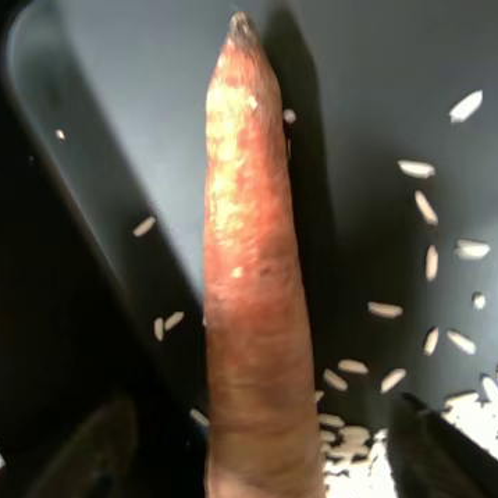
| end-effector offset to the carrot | 0.002 m to the right, then 0.002 m down, then 0.010 m back |
